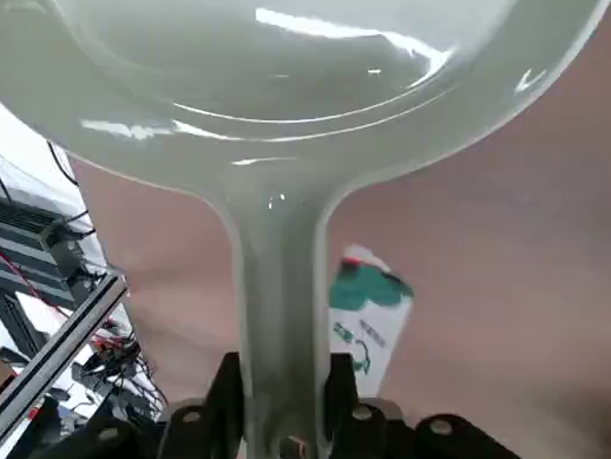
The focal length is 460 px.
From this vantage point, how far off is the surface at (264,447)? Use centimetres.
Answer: Roughly 14cm.
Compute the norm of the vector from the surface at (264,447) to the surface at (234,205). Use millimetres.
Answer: ~75mm
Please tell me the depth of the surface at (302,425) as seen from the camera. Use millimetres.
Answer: Depth: 142mm.
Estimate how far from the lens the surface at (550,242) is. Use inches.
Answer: Its depth is about 18in.
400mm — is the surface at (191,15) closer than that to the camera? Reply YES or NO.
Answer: YES
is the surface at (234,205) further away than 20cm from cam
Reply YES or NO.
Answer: NO
